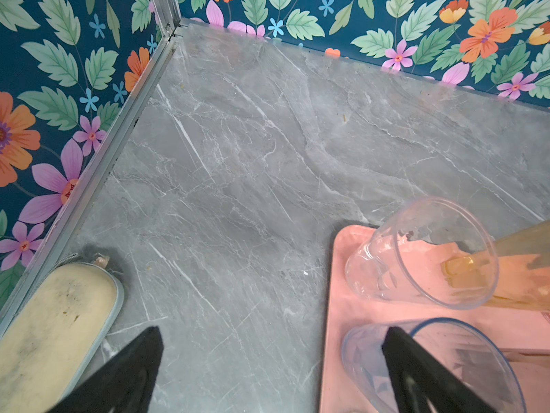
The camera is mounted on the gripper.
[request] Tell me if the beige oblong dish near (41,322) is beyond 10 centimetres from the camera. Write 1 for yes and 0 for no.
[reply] 1
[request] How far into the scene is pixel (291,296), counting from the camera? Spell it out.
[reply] Twenty-nine centimetres.
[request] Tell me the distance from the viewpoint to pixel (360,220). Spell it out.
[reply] Thirty-three centimetres.
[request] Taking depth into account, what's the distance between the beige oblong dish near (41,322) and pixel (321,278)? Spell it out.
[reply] Twenty-nine centimetres.
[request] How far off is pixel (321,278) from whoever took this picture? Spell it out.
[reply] Thirty centimetres.
